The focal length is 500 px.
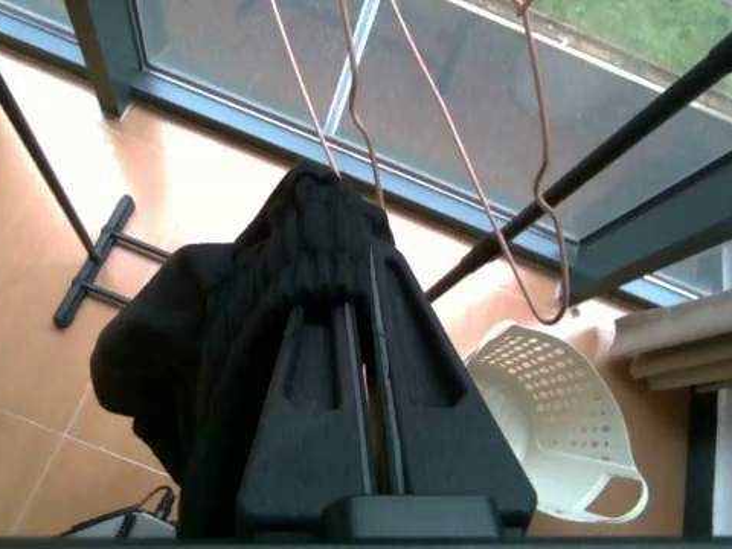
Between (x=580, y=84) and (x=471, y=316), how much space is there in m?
0.664

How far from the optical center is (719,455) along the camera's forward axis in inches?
56.35

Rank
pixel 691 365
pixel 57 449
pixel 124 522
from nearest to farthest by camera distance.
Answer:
pixel 124 522
pixel 57 449
pixel 691 365

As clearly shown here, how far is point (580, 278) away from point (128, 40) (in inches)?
55.80

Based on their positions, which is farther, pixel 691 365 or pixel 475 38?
pixel 691 365

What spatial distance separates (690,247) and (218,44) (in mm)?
1239

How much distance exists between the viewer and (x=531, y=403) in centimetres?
137.8

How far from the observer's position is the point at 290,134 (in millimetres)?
1438

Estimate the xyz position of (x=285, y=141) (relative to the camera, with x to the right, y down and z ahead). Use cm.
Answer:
(-23.3, -38.7, 142.5)

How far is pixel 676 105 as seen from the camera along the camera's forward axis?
38.2 centimetres

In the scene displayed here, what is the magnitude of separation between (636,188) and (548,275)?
14.46 inches

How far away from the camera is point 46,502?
103.9cm

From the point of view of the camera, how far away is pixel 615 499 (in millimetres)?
1417

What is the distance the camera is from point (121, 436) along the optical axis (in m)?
1.125

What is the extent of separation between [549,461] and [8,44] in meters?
1.889

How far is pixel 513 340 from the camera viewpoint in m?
1.197

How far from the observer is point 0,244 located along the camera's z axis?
118.8 cm

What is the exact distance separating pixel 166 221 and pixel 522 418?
1.108 m

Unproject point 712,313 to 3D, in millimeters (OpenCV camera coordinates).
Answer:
(810, 92, 1247)

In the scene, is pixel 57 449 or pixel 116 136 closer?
pixel 57 449

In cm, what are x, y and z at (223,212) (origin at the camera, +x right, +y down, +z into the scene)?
(-40.2, -17.4, 137.1)

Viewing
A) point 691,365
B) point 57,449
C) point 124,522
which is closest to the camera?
point 124,522
